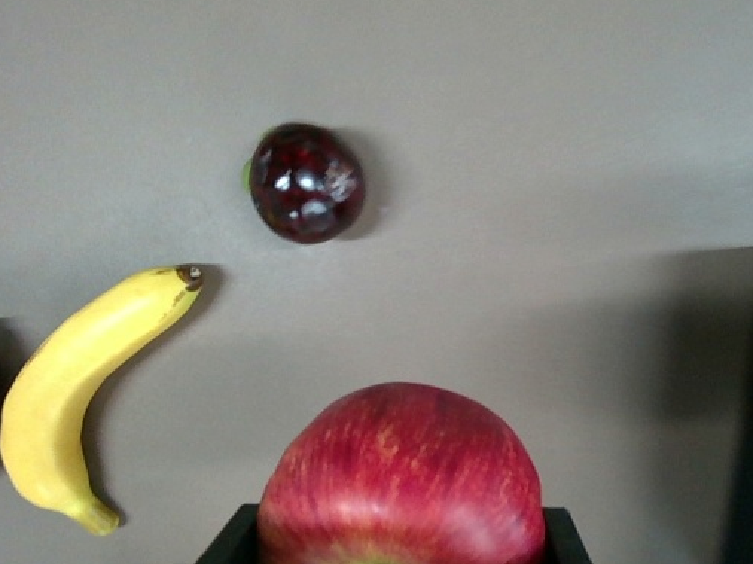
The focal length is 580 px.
Is the width of the dark maroon round fruit at pixel (x=304, y=177) above 9cm?
=> No
Find which of the dark maroon round fruit at pixel (x=304, y=177) and the apple at pixel (x=402, y=512) lies farther from the camera.
=> The dark maroon round fruit
what is distance of the banana to the camera
(in cm)
=> ~33.0cm
Distance of the apple at pixel (x=402, y=512) relative to the banana at pixel (x=52, y=390) in cm?
=> ~30.2cm
